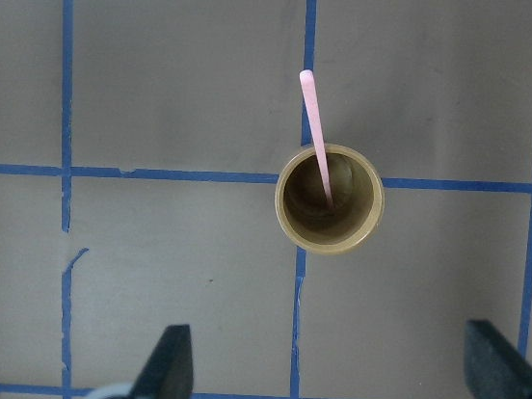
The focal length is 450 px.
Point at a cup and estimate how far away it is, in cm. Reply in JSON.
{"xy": [319, 229], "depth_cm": 39.0}
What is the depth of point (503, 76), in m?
0.446
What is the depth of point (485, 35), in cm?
44.3
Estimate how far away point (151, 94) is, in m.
0.451
